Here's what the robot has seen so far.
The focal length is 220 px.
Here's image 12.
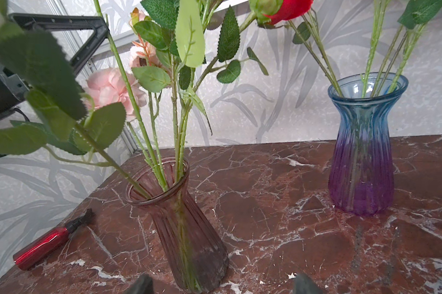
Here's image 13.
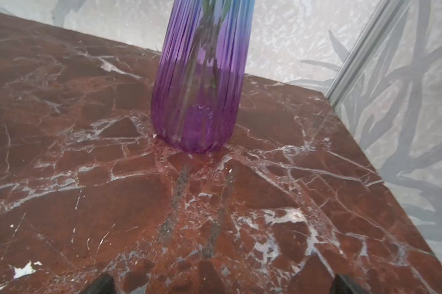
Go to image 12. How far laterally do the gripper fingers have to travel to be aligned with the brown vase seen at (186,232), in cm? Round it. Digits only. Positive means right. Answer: -5
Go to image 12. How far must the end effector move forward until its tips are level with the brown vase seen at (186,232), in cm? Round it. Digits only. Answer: 18
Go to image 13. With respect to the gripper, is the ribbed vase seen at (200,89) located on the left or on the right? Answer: left
